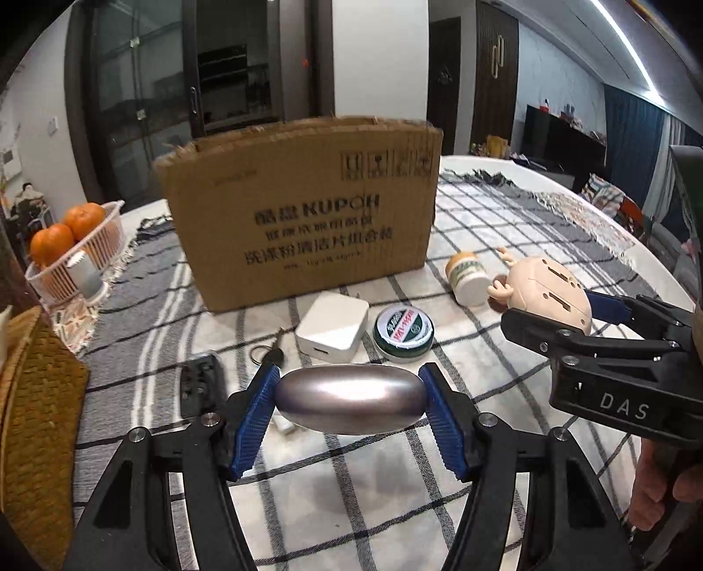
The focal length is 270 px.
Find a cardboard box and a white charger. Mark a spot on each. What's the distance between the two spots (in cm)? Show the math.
Cardboard box: at (279, 211), depth ≈ 19.1 cm
White charger: at (330, 330), depth ≈ 20.1 cm
Offset in the image plane ≈ 9.7 cm
Depth offset = 20.1 - 19.1 = 1.0 cm
Total distance = sqrt(offset in the image plane^2 + depth offset^2) = sqrt(9.7^2 + 1.0^2) = 9.8 cm
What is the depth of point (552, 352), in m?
0.09
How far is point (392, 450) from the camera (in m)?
0.15
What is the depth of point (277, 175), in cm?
17.0
